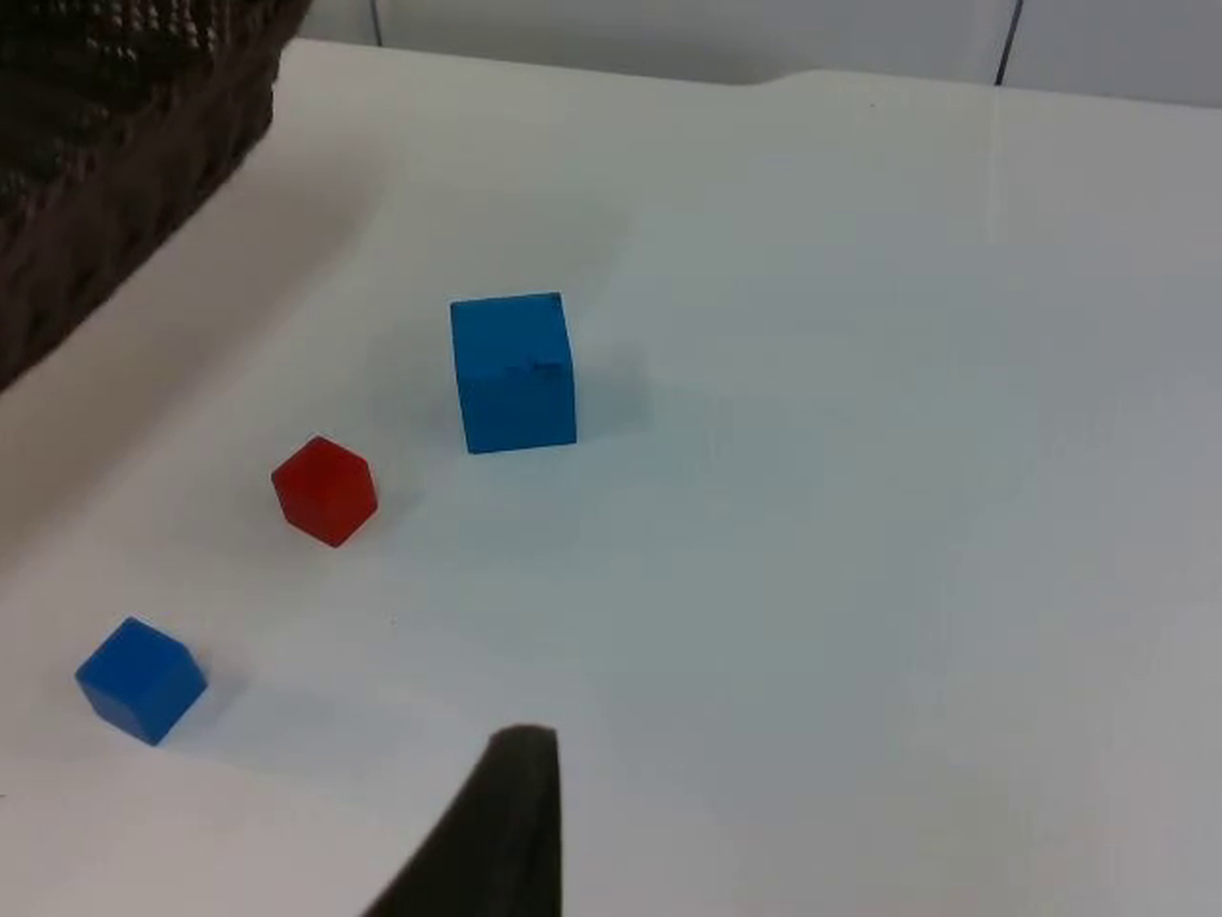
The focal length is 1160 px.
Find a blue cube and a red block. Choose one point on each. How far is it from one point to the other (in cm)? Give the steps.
Blue cube: pixel (510, 342), depth ≈ 49.3 cm
Red block: pixel (325, 486), depth ≈ 47.1 cm
Difference in the image plane ≈ 9.5 cm
Depth difference = 49.3 - 47.1 = 2.2 cm
Straight-line distance = √(difference in the image plane² + depth difference²) = √(9.5² + 2.2²) = 9.8 cm
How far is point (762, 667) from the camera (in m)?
0.45
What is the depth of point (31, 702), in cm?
43.8
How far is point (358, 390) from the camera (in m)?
0.55
